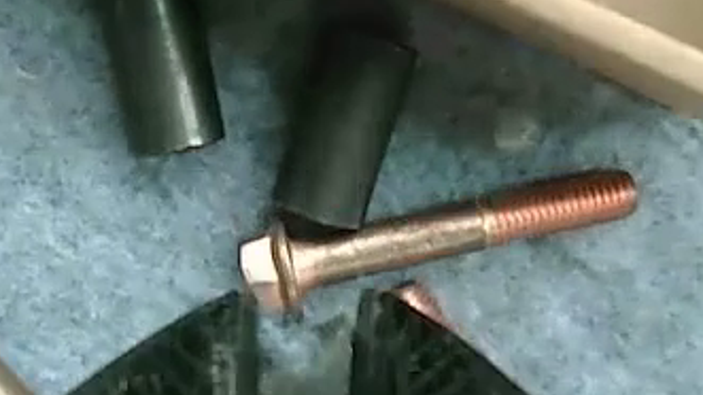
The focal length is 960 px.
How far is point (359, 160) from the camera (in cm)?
16.9
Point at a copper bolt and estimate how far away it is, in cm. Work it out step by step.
Pixel: (279, 264)
Edges: (245, 277), (619, 171)
Apparent span = sqrt((619 - 245)^2 + (277 - 171)^2) = 389 px
Physical span ≈ 7.2 cm
Distance from the camera = focal length * physical span / apparent span = 960 * 7.2 / 389 = 17.8 cm
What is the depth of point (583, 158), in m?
0.183
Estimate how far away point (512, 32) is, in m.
0.175
